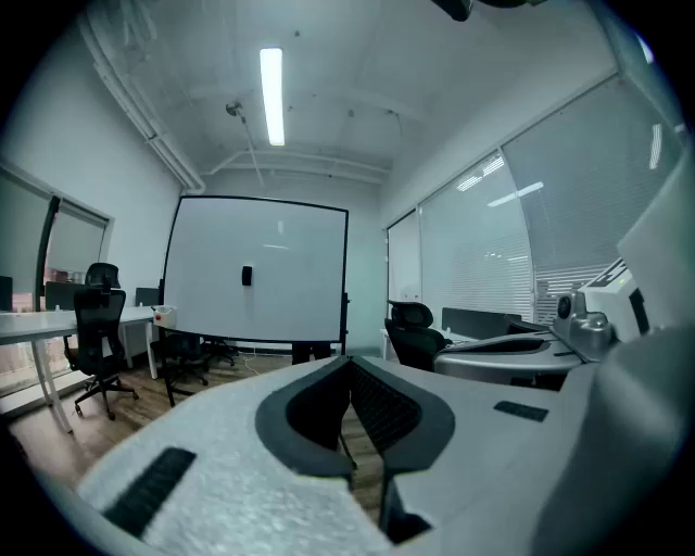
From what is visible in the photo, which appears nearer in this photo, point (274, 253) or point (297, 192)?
point (274, 253)

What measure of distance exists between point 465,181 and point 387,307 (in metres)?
2.22

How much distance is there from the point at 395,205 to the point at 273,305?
247.3 centimetres

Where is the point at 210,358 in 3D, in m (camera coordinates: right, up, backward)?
(-2.002, -1.191, -1.811)

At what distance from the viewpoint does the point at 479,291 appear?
3.981ft

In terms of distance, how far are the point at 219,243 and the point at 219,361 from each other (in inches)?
85.17

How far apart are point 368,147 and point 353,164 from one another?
0.41m

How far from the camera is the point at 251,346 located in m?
2.43

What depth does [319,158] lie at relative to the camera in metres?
2.47

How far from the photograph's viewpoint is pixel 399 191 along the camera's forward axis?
2448 millimetres

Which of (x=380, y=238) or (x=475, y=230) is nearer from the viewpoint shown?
(x=475, y=230)

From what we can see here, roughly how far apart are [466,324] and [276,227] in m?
1.74

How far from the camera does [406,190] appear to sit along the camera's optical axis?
7.381ft

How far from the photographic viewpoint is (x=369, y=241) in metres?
2.96

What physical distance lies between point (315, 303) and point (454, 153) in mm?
2051

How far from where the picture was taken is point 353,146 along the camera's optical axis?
7.724 feet

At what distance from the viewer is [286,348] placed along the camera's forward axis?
2.57 meters

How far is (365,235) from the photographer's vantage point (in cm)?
295.2

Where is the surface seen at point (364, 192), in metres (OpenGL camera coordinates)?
(0.318, 1.680, -3.041)

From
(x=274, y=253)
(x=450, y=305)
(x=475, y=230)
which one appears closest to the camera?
(x=274, y=253)

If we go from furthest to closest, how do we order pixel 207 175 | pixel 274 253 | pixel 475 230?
pixel 207 175 > pixel 475 230 > pixel 274 253

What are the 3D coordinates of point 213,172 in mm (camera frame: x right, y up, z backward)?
(-2365, 1844, -2093)

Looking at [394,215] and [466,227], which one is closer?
[466,227]
